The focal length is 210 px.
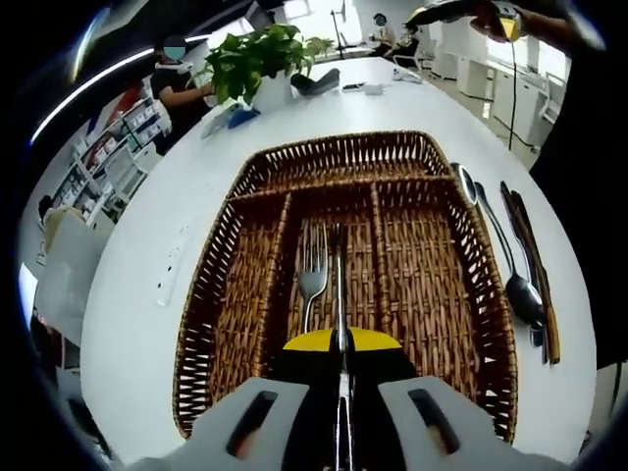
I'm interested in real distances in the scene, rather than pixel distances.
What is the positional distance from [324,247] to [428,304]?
11.1cm

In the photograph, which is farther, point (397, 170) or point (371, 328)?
point (397, 170)

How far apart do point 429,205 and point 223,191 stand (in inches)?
12.63

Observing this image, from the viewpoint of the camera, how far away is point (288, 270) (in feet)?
0.610

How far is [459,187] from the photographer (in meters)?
0.161

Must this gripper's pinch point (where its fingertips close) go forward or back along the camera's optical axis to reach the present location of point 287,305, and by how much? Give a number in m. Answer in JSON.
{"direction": "forward", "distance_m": 0.048}

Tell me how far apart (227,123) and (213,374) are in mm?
729

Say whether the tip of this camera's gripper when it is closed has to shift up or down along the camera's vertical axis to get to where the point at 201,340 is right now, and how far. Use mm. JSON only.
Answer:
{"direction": "down", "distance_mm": 43}

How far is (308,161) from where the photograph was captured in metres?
0.276

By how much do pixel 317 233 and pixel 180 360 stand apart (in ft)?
0.609

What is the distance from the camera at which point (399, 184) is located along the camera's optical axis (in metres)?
0.189

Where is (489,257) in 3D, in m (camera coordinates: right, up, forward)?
(0.114, -0.012, 0.120)

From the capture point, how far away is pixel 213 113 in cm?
87.6

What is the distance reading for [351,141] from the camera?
25.0 centimetres

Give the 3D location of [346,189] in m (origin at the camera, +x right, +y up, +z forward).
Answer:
(0.014, 0.050, 0.198)

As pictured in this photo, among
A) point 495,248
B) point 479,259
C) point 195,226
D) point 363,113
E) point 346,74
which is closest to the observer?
point 479,259

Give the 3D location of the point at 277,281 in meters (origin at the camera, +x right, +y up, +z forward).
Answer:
(-0.044, -0.032, 0.160)

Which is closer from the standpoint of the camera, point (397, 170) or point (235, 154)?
point (397, 170)

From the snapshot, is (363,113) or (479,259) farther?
(363,113)

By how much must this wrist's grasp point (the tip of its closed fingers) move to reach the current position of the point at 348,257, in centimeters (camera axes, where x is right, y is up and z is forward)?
(1.8, 3.5, 6.9)

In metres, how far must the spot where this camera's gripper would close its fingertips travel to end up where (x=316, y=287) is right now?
0.058

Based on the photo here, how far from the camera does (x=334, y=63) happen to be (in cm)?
110.0

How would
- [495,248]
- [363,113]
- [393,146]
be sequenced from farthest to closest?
[363,113] > [393,146] > [495,248]

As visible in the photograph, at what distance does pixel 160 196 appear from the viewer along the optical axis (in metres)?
0.404

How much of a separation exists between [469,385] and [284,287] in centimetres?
18.0

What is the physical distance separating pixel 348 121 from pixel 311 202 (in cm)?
27.1

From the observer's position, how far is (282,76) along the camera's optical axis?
45.5cm
